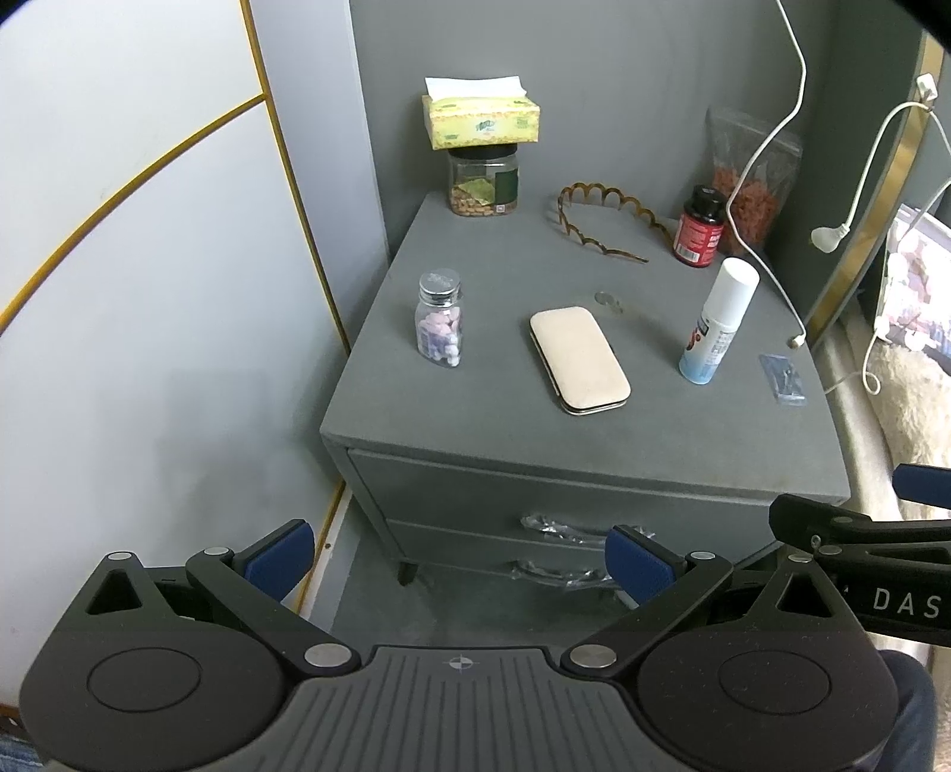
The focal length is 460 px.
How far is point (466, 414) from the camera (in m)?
0.350
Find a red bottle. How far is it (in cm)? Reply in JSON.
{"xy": [700, 226], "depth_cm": 40.1}
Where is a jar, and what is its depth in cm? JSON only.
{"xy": [482, 184], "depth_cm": 47.2}
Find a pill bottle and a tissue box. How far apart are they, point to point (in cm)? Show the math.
Pill bottle: pixel (440, 327), depth ≈ 34.2 cm
Tissue box: pixel (482, 116), depth ≈ 39.2 cm
Gap across the image ≈ 26.1 cm
Depth gap = 39.2 - 34.2 = 5.0 cm
Straight-line distance = √(gap across the image² + depth gap²) = √(26.1² + 5.0²) = 26.6 cm
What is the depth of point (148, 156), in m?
0.262
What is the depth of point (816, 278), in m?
0.363
